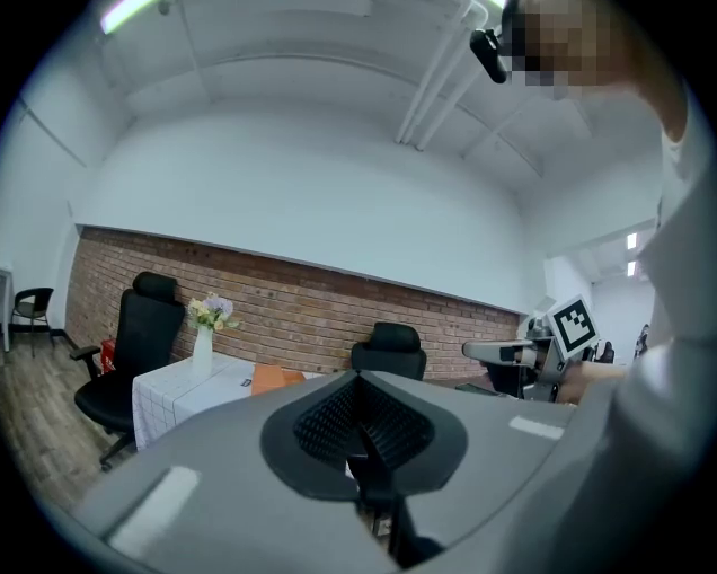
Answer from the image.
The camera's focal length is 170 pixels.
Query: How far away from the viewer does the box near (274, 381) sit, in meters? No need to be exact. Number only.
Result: 0.62
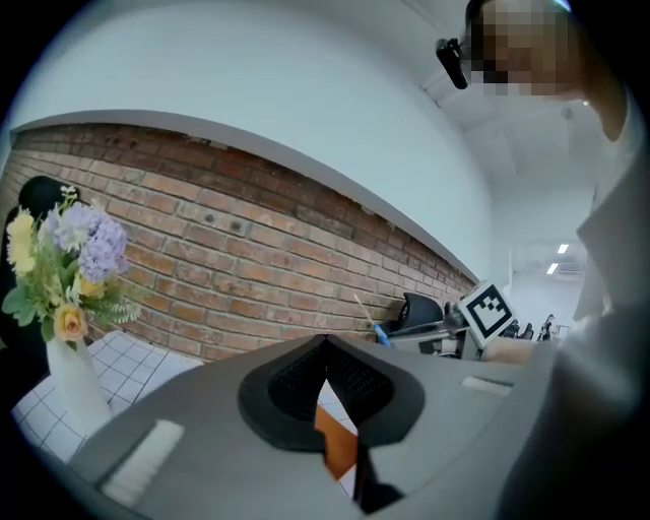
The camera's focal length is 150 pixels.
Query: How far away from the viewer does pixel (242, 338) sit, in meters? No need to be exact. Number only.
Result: 0.42
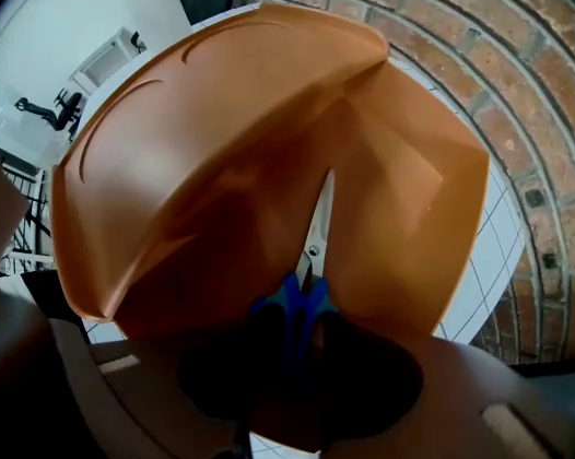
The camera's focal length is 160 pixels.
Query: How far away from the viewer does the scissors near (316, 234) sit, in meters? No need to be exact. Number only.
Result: 0.13
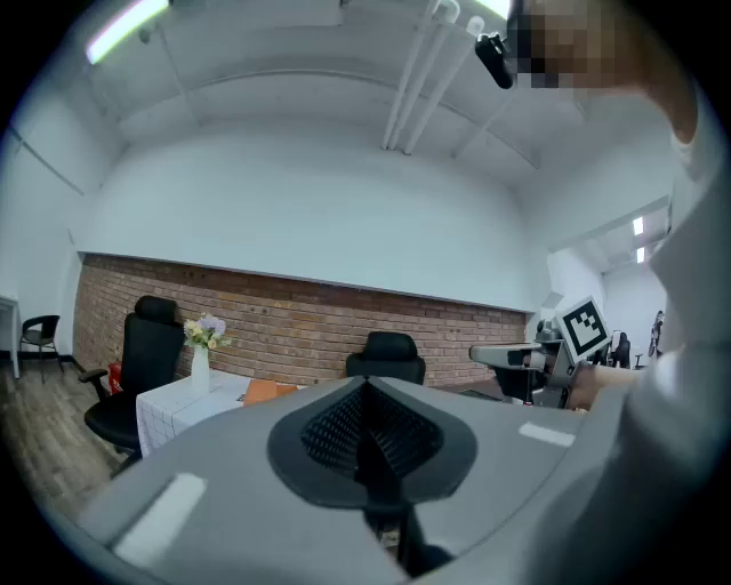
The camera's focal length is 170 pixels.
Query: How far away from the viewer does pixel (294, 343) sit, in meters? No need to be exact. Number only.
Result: 1.02
